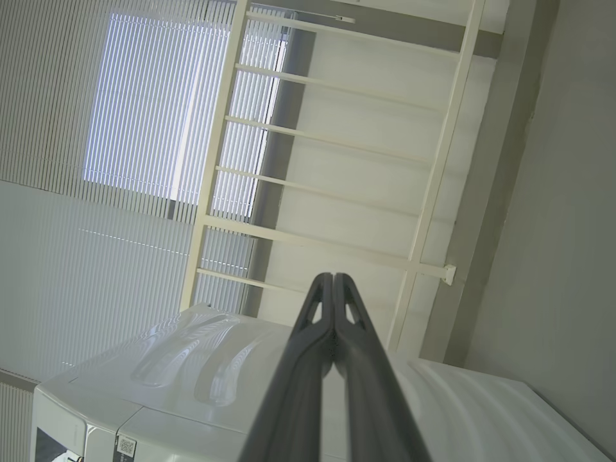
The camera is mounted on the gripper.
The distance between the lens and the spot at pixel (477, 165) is 105.7 centimetres.
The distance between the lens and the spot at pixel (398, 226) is 107.1 centimetres.
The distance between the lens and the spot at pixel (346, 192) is 107.7 centimetres.
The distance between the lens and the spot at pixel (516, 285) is 84.7 centimetres.
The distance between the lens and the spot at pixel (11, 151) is 120.9 centimetres.
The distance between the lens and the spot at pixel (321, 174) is 107.7 centimetres.
